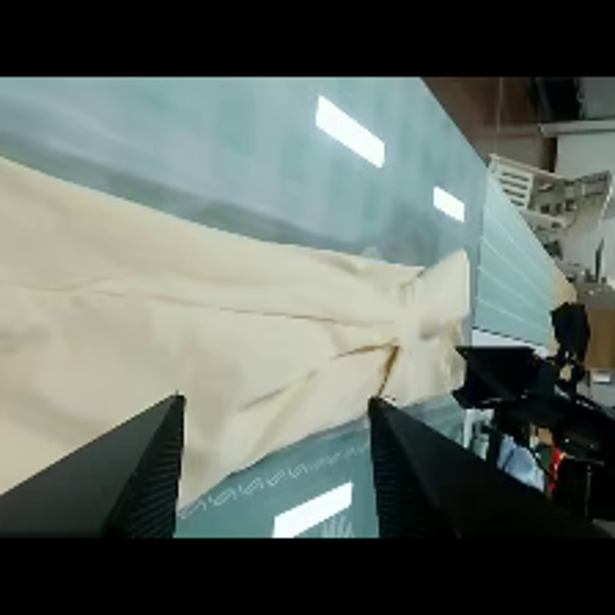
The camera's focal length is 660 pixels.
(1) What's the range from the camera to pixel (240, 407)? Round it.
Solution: 41 centimetres
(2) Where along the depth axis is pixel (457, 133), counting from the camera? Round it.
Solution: 85 centimetres
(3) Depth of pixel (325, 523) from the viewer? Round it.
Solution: 55 centimetres
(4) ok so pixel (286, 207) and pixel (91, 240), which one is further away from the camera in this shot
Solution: pixel (286, 207)
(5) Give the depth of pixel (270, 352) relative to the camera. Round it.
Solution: 43 centimetres
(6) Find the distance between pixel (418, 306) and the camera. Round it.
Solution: 64 centimetres
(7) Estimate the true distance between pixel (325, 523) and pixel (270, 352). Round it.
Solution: 19 centimetres
